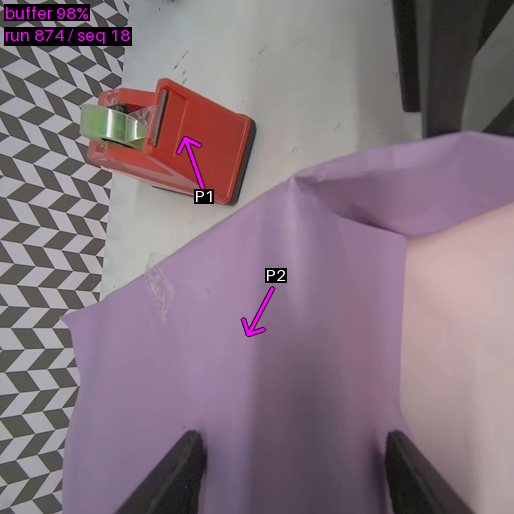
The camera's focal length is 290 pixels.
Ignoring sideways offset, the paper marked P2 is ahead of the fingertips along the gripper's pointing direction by 0.008 metres.
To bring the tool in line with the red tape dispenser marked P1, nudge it left.
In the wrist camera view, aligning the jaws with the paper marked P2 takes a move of 0.008 metres left and 0.032 metres up.
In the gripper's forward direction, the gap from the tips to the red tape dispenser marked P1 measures 0.148 metres.
